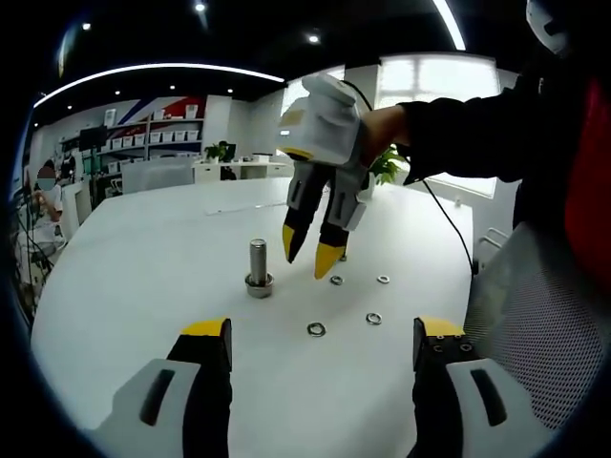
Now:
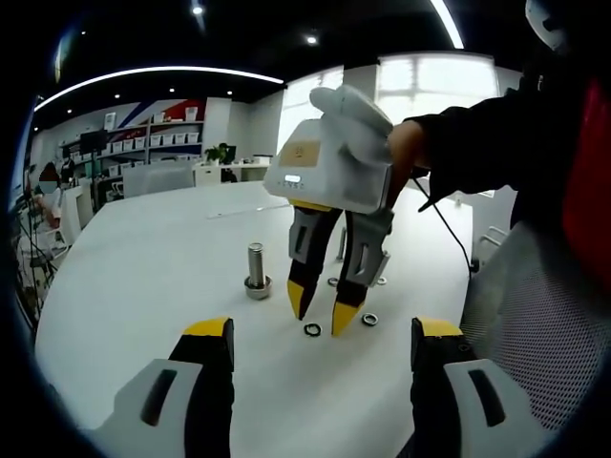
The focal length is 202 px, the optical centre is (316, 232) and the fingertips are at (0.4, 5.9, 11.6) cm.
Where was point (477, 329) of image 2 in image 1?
[480, 330]
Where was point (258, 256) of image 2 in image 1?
[260, 252]
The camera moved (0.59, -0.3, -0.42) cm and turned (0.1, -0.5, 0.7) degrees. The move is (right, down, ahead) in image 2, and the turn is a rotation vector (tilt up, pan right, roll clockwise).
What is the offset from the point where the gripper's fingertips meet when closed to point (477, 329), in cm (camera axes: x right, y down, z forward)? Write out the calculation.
Same point in image 1: (480, 330)
Lens distortion: too large to triangulate
Depth by eye ≈ 18.0 cm
Right of the camera ≈ 21.3 cm
Down from the camera ≈ 12.9 cm
Offset = (right, down, depth) − fingertips = (21.3, 12.9, 18.0) − (0.4, 5.9, 11.6) = (20.9, 7.0, 6.4) cm
Is that point where the fingertips would close? no
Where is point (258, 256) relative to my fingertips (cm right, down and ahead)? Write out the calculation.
Same point in image 1: (260, 252)
Lens distortion: small
Without the rotation = (260, 252) rotated by (-0.1, 0.5, -0.7) degrees = (262, 253)
Parallax in x = 262 − 258 = 4 px, too small to triangulate
Depth by eye ≈ 22.1 cm
Right of the camera ≈ -6.6 cm
Down from the camera ≈ 2.7 cm
Offset = (right, down, depth) − fingertips = (-6.6, 2.7, 22.1) − (0.4, 5.9, 11.6) = (-7.0, -3.2, 10.5) cm
Is that point where the fingertips would close? no
